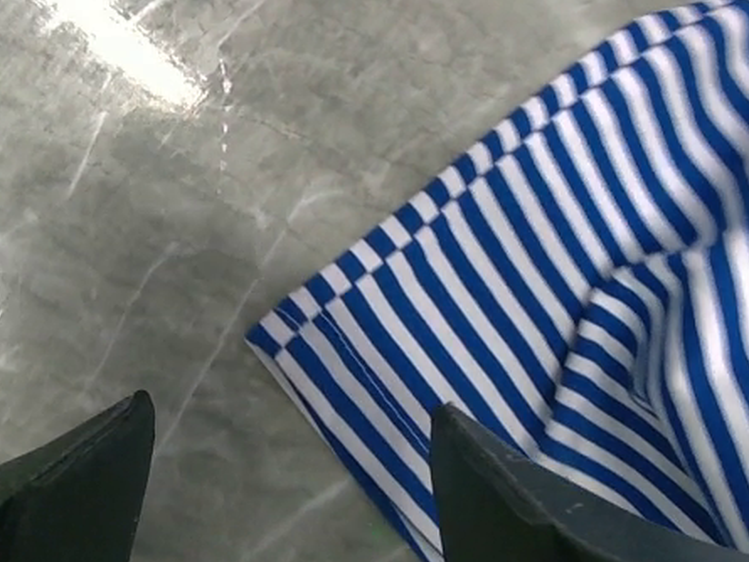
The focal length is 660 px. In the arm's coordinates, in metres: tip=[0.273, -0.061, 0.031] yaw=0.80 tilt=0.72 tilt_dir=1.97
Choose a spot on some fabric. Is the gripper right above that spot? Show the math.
Fabric: at (618, 281)
Spot straight below the gripper: (266, 388)
Offset right in the image ~ 0.094 m
Offset up in the image ~ 0.026 m
Image right, in the arm's axes = (cos(yaw), sin(yaw)) = (cos(0.80), sin(0.80)) = (0.697, 0.717)
Image up, in the arm's axes = (-sin(yaw), cos(yaw)) = (-0.717, 0.697)
Move = offset right * image right + offset up * image up = 0.094 * (0.697, 0.717) + 0.026 * (-0.717, 0.697) = (0.047, 0.086) m
New position = tip + move = (0.273, -0.061) + (0.047, 0.086) = (0.320, 0.025) m
Length of the move = sqrt(0.047**2 + 0.086**2) = 0.098 m
Lined up (within 0.02 m)? 0.098 >= 0.02, so no
